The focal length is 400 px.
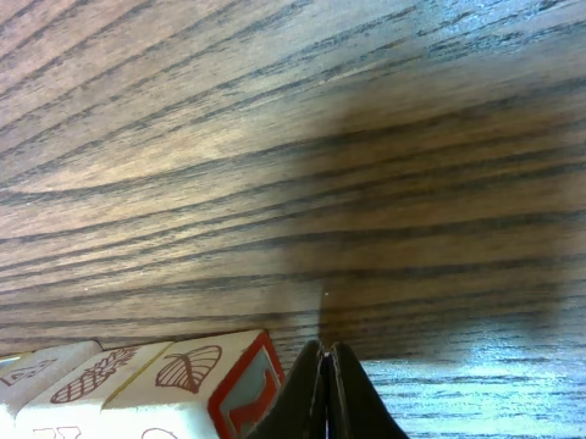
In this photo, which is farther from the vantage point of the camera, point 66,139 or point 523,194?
point 66,139

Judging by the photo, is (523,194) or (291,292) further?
(291,292)

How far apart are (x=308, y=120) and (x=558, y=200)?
2.13 inches

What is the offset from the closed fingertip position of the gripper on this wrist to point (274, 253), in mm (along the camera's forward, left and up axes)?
(5, 12, 26)

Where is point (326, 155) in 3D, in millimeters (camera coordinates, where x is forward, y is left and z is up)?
(88, -8, 14)

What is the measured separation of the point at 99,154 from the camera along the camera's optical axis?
0.110m

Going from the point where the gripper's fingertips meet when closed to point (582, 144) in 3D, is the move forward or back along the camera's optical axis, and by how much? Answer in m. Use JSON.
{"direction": "back", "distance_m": 0.025}

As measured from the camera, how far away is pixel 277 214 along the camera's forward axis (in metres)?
0.097

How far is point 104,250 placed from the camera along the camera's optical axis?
0.119m

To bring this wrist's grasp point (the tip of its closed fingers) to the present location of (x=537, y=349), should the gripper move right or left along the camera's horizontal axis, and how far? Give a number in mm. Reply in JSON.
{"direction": "right", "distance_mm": 47}

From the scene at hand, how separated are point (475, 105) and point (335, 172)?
0.032m

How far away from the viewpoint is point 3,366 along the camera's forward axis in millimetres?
140

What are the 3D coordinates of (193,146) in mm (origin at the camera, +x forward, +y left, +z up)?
(99, 24, 18)

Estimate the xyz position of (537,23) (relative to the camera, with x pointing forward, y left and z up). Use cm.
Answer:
(6.8, -4.4, 3.6)

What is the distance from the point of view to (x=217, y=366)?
9.4 cm

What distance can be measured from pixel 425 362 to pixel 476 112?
5.9cm

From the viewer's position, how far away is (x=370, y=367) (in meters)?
0.099

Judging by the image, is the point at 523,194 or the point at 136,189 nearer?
the point at 523,194

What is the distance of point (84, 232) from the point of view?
0.393 feet

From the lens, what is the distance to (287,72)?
86mm

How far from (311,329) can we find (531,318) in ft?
0.169

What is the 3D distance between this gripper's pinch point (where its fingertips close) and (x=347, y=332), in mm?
10

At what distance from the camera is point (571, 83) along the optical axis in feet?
0.224

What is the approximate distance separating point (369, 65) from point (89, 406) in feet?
0.327

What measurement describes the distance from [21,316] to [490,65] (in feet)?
0.521
